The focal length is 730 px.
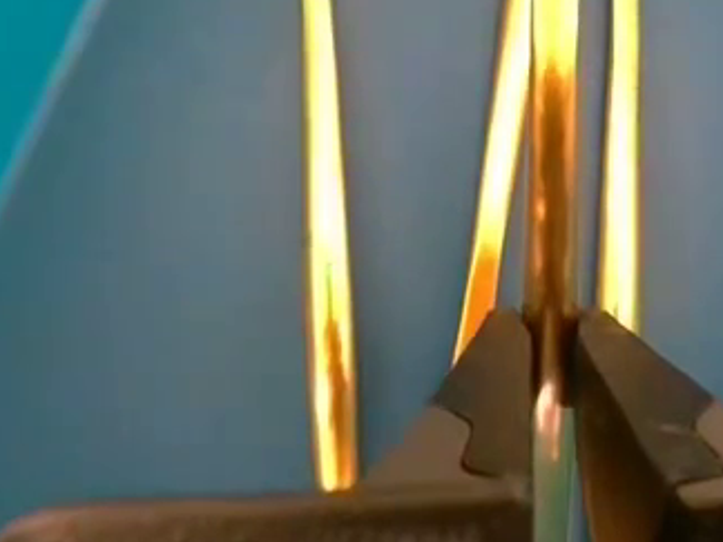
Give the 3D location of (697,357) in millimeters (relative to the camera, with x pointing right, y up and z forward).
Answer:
(72, -19, 146)

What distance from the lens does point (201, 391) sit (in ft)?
0.495

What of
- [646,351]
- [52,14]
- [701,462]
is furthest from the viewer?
[52,14]

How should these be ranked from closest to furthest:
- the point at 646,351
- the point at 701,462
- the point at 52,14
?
the point at 701,462 → the point at 646,351 → the point at 52,14

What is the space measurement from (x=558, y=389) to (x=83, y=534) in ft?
0.223

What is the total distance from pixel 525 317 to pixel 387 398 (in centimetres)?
5.4

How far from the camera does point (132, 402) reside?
0.151 m

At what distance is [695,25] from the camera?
0.147 meters

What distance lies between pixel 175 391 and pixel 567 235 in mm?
84

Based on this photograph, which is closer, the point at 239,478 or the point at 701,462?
the point at 701,462

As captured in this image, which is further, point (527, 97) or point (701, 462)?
point (527, 97)

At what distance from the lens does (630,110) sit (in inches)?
5.69

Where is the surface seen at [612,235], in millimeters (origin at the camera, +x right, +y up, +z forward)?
(53, 7, 145)

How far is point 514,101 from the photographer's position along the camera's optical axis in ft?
0.480

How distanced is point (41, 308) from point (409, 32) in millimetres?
92

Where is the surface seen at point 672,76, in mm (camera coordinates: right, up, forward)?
(68, 42, 147)

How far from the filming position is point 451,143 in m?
0.149

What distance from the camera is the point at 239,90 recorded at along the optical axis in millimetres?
151

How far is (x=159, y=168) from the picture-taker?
0.151m

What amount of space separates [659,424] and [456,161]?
0.299 ft

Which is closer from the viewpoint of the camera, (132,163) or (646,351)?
(646,351)

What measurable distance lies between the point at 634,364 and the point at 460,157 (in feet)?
0.253

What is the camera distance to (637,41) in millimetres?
145
